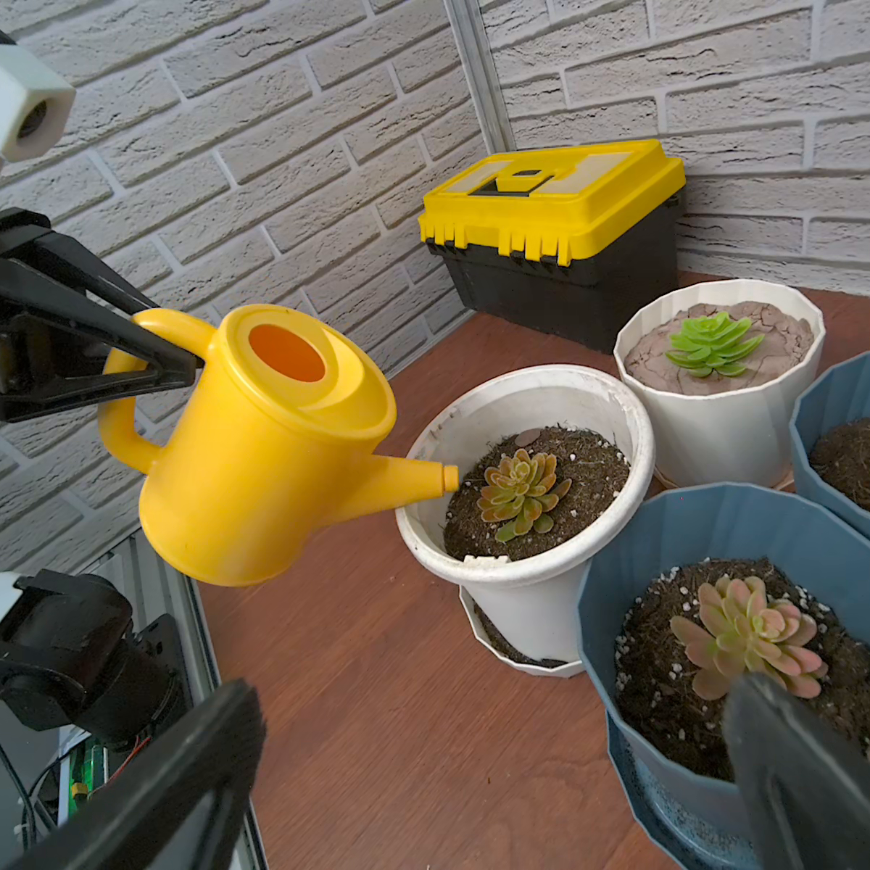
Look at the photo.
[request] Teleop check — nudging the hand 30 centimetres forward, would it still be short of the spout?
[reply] No
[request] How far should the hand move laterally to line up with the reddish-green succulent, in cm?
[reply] right: 1.3
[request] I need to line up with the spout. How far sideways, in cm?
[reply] left: 5.5
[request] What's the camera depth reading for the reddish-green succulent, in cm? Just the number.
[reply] 32.2
